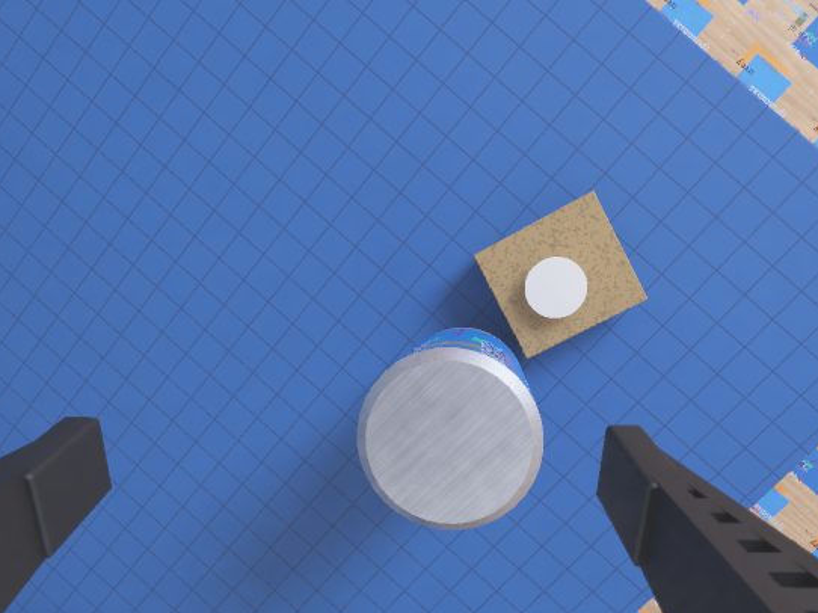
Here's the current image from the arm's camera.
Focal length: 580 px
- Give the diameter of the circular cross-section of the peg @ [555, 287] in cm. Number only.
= 2.9
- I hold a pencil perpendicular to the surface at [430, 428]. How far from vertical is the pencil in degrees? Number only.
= 0
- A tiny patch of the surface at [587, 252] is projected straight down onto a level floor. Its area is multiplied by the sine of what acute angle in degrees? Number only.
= 90
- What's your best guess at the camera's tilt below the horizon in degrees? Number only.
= 82
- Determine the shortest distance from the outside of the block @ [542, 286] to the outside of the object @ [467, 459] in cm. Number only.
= 0.5
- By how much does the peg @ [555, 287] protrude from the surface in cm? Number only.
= 0.7
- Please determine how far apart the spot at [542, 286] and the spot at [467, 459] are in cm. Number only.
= 11.3
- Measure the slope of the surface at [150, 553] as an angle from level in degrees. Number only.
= 0
